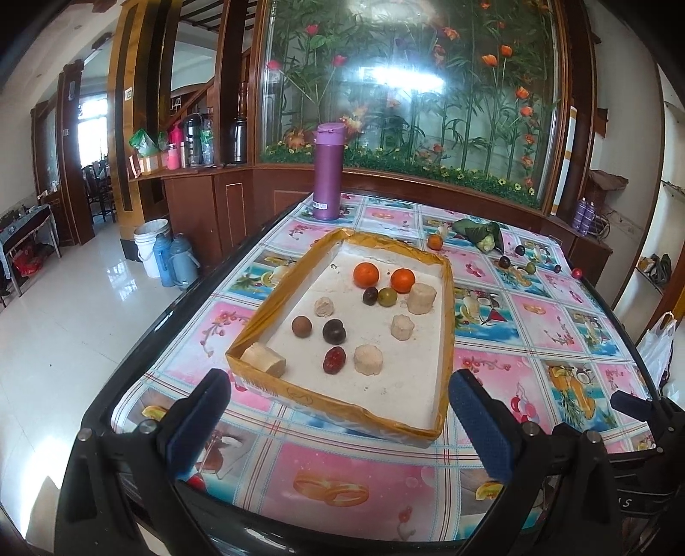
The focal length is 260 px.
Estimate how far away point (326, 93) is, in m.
1.132
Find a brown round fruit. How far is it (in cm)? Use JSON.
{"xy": [302, 327], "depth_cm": 27.3}
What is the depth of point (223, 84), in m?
1.079
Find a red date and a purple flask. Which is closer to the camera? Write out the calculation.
Red date: pixel (333, 360), depth ≈ 24.3 cm
Purple flask: pixel (326, 171), depth ≈ 52.1 cm
Compare the depths: 24.3 < 52.1
Closer to the camera: red date
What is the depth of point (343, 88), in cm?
110.4
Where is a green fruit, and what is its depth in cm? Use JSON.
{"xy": [387, 296], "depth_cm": 33.0}
